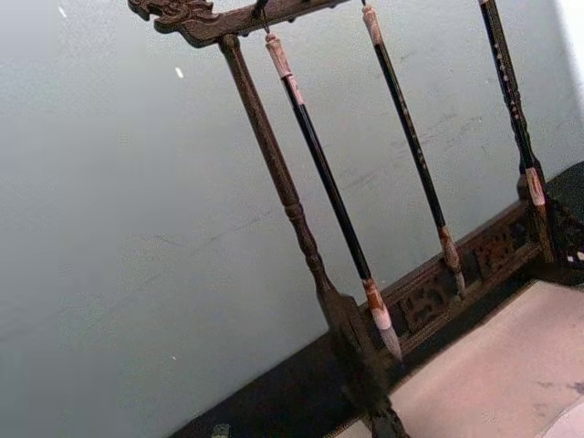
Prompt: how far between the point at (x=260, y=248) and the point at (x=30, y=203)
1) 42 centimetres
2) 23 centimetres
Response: 2) 23 centimetres

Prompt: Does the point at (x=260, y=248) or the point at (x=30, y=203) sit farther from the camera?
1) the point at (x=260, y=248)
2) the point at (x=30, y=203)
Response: 1) the point at (x=260, y=248)

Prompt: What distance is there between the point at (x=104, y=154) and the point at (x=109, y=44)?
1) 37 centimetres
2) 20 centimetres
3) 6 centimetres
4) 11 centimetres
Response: 4) 11 centimetres

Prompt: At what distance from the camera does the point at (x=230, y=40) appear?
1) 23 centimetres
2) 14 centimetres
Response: 1) 23 centimetres

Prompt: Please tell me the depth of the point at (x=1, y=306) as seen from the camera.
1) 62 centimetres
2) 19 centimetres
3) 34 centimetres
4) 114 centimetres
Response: 3) 34 centimetres

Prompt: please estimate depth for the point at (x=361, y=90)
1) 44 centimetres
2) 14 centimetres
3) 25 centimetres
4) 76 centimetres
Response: 1) 44 centimetres

